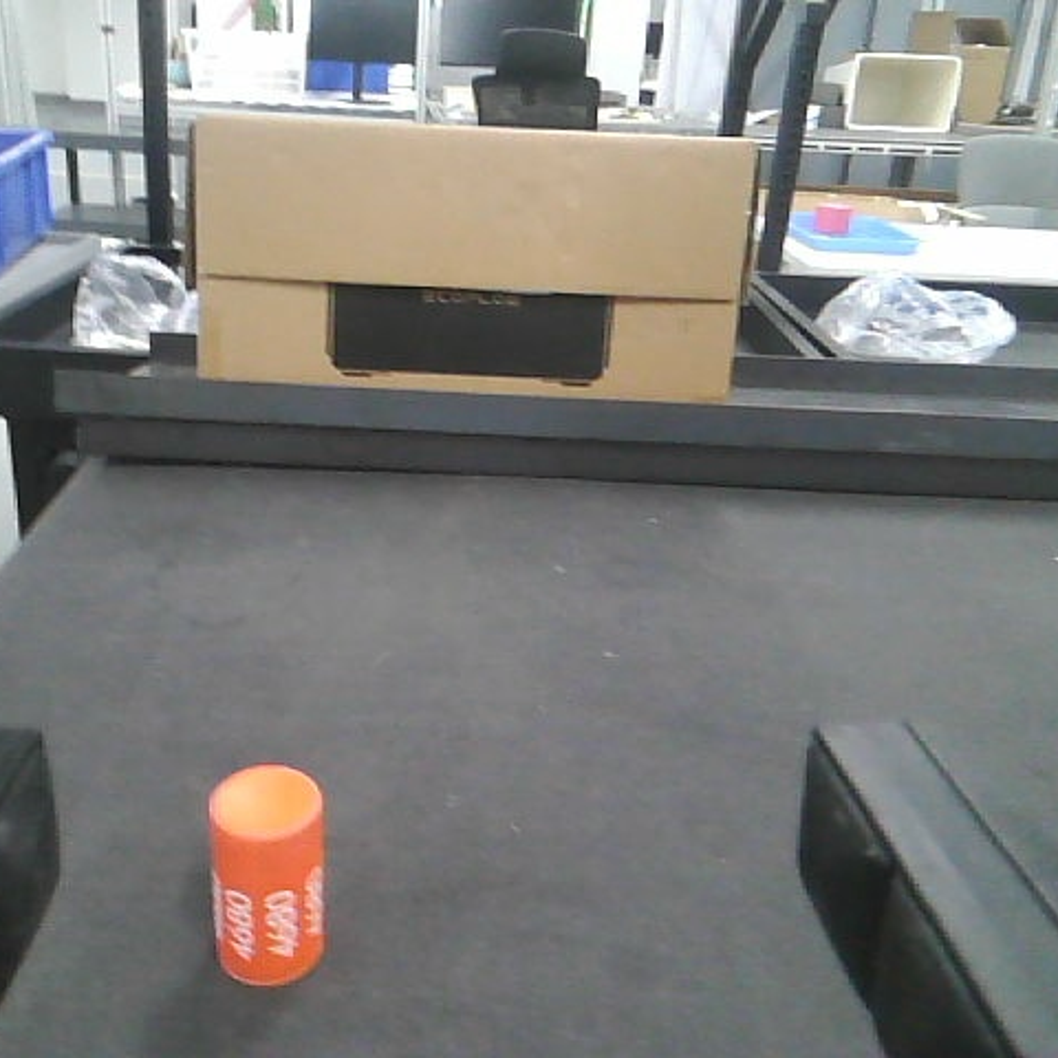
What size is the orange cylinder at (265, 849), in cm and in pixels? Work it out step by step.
Physical size ≈ 8.8 cm
Edge pixels: (265, 765), (265, 984)
Size in pixels = 984 - 765 = 219 px
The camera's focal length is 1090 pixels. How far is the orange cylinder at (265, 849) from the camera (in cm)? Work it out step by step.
Distance = focal length · physical size / size in pixels = 1090 · 8.8 / 219 = 43.8 cm
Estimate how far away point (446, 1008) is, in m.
0.454
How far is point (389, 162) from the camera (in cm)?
88.8
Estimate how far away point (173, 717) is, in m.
0.630
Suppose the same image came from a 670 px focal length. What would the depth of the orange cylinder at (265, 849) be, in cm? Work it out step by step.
Distance = focal length · physical size / size in pixels = 670 · 8.8 / 219 = 26.9 cm
